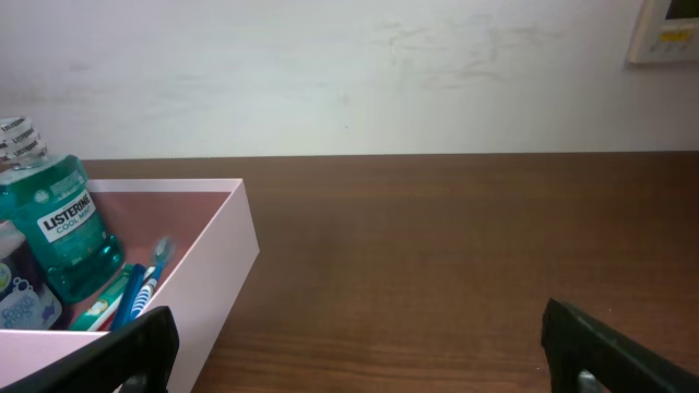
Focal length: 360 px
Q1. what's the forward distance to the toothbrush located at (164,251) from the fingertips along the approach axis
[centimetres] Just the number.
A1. 25.8

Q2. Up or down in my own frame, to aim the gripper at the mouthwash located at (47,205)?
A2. down

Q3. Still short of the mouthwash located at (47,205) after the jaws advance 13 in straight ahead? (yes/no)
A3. No.

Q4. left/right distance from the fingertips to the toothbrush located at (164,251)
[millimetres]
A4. left 205

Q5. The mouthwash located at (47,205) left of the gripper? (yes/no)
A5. Yes.

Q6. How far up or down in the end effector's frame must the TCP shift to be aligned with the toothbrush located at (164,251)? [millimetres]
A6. down 149

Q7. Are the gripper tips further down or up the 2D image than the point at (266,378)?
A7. Up.

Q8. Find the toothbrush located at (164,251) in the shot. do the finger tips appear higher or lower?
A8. Lower.

